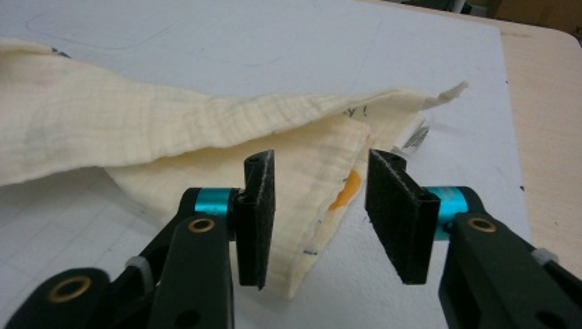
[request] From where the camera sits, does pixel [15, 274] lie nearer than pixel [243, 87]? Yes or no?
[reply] yes
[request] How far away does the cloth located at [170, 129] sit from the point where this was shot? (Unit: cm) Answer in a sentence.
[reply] The distance between the lens and the cloth located at [170, 129] is 15 cm.
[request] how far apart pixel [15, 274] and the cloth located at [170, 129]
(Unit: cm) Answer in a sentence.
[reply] In the real scene, pixel [15, 274] and the cloth located at [170, 129] are separated by 10 cm, point to point.
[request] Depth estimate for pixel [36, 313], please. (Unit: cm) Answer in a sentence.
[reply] From where the picture was taken, pixel [36, 313] is about 5 cm away.
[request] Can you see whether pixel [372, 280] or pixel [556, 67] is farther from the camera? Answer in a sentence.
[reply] When pixel [372, 280] and pixel [556, 67] are compared by camera distance, the farther is pixel [556, 67].
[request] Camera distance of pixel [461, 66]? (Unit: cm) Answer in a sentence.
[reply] The photo places pixel [461, 66] at a depth of 27 cm.
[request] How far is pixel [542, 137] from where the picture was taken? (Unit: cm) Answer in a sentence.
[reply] The distance from the camera to pixel [542, 137] is 21 cm.
